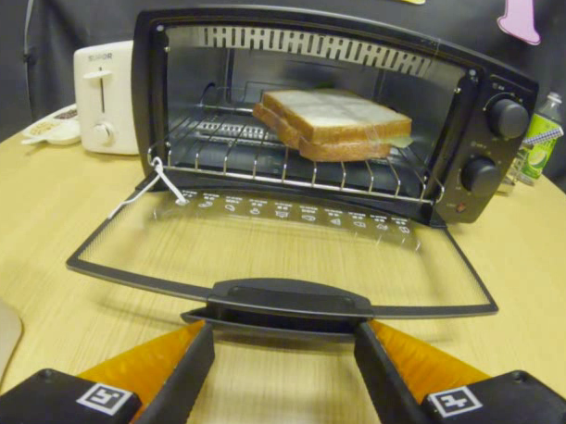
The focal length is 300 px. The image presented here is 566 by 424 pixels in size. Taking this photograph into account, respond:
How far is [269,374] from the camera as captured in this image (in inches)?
5.70

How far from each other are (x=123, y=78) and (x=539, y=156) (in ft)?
2.194

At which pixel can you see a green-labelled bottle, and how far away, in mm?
(537,141), 334 mm

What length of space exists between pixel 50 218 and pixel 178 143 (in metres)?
0.150

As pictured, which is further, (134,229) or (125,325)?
(134,229)

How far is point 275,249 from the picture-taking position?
0.237 meters

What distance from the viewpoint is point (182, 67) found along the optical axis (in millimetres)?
230

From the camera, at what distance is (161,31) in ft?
0.576

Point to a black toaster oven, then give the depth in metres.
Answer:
[486, 141], 0.211 metres

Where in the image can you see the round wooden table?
(560,289)

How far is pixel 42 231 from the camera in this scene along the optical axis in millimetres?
207

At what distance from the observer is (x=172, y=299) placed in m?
0.180

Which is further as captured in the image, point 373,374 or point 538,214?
point 538,214

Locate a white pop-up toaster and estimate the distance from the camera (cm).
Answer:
(105,97), 27.7 cm

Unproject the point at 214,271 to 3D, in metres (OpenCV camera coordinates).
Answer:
(-0.049, 0.048, 0.207)

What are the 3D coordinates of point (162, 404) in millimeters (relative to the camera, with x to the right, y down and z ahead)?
(-39, 69, 72)

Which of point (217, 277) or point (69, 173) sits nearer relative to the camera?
point (217, 277)

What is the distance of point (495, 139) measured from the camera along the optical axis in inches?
8.20

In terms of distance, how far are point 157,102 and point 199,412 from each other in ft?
0.823

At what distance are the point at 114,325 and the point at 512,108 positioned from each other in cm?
33.6

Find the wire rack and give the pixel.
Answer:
(245, 150)

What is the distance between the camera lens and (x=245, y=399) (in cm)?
12.9
